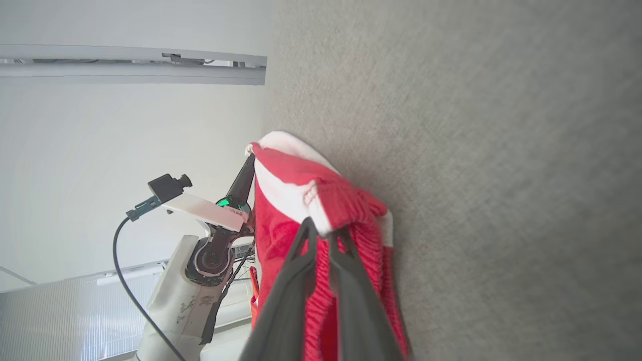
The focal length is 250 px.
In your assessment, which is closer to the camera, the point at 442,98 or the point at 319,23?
the point at 442,98

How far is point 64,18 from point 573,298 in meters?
0.715

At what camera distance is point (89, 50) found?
47.2 centimetres

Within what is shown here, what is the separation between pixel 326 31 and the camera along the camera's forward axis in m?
0.180

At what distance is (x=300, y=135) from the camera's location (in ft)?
0.778

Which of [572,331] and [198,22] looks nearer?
[572,331]

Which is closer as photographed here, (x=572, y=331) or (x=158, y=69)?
(x=572, y=331)

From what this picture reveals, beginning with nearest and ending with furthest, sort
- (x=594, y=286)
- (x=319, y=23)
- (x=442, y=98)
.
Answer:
1. (x=594, y=286)
2. (x=442, y=98)
3. (x=319, y=23)

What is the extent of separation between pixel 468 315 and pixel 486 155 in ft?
0.203

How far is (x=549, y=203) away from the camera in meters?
0.069

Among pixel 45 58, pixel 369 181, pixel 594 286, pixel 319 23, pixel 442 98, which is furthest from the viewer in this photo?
pixel 45 58

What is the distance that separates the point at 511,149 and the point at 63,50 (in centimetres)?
71.8

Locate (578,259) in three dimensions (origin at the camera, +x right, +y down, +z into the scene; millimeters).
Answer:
(70, 22, 64)

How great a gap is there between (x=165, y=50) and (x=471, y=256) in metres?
0.652

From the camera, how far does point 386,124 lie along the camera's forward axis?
0.127 metres

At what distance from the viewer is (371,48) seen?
0.135 m

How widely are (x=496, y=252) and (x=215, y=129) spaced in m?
0.756

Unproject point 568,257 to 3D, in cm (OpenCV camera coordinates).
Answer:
(6.9, 2.1, 6.6)

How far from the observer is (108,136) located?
63.3 centimetres

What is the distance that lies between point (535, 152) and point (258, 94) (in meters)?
0.686

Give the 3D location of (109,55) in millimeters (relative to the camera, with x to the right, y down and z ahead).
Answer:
(-430, -255, 490)

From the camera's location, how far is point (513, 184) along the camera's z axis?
0.254 feet

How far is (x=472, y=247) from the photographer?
0.300ft
